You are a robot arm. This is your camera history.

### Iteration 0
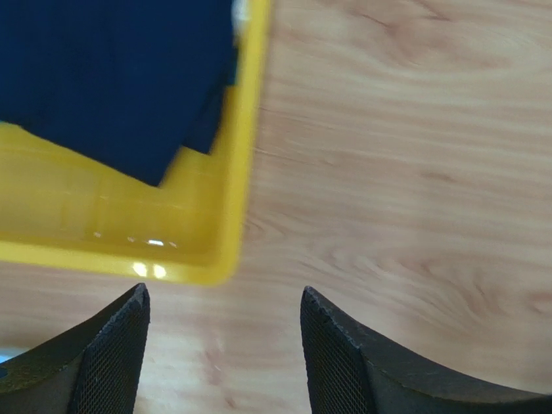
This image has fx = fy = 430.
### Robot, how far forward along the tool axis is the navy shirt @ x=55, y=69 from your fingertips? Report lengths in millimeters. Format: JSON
{"value_mm": 169}


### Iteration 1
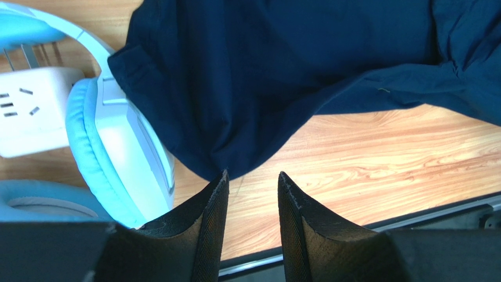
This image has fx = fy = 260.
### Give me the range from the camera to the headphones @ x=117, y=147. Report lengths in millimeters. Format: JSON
{"value_mm": 163}

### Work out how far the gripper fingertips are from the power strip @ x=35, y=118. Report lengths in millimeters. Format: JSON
{"value_mm": 160}


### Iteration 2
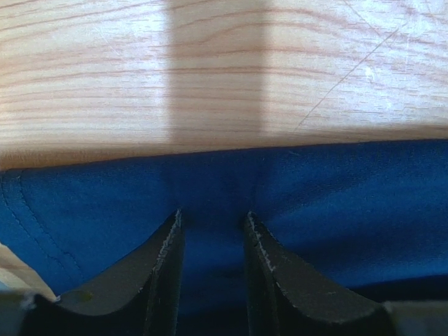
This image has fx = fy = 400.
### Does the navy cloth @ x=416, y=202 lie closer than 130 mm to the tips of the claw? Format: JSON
{"value": true}

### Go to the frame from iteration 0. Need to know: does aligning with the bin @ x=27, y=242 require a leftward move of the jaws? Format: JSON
{"value": true}

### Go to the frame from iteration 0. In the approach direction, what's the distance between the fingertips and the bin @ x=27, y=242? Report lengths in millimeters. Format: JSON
{"value_mm": 91}

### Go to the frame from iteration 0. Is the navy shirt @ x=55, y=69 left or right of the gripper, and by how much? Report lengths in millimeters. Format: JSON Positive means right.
{"right_mm": -107}

